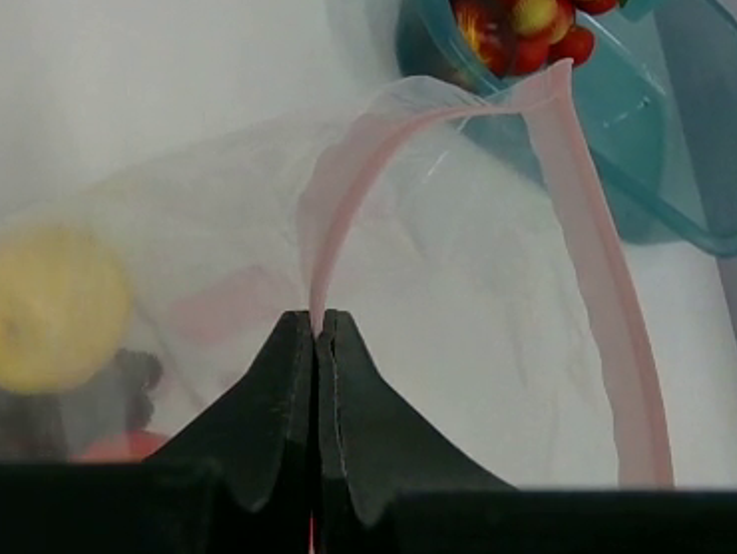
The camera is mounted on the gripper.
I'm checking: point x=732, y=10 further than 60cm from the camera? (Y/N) Y
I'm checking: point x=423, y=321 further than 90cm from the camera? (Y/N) N
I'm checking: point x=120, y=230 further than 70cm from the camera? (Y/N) N
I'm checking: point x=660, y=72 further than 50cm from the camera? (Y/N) Y
